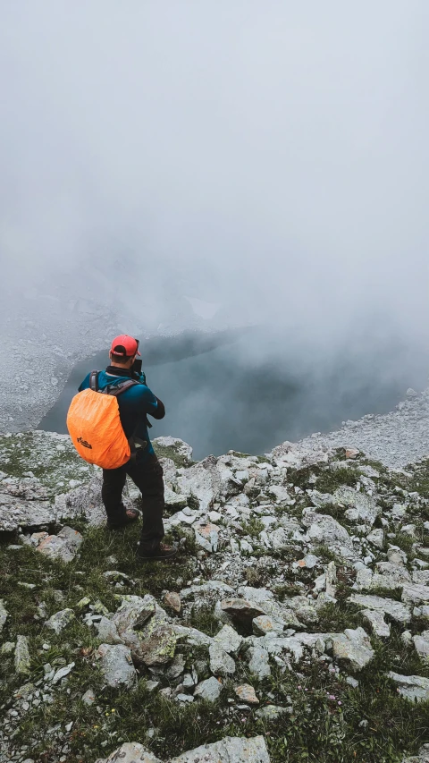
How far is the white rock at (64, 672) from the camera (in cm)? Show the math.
Opposite edges: (51, 680), (74, 663)
Physical span ~ 30.0 cm
Span in the image = sqrt((74 - 51)**2 + (680 - 663)**2) = 29 px
Focal length ~ 330 px
Depth = focal length * physical span / span in the image = 330 * 30.0 / 29 = 341.4 cm
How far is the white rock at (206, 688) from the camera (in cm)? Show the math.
Opposite edges: (214, 676), (203, 700)
Physical span ~ 26.8 cm
Span in the image = sqrt((214 - 203)**2 + (700 - 676)**2) = 26 px
Depth = focal length * physical span / span in the image = 330 * 26.8 / 26 = 340.2 cm
